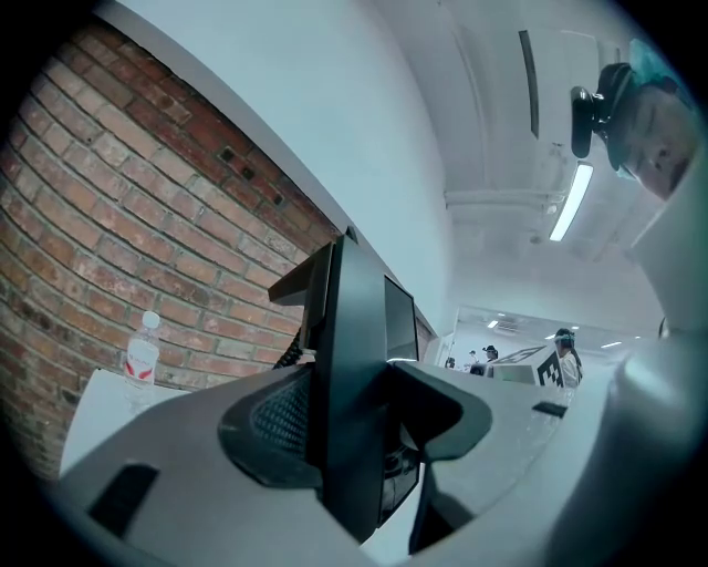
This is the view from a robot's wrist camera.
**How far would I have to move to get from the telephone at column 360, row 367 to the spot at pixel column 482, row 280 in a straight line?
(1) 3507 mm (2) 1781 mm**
1

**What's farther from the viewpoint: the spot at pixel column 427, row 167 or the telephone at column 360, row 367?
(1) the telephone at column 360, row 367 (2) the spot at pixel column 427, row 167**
2

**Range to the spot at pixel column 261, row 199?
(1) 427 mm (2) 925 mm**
1

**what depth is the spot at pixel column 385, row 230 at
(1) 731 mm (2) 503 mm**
1

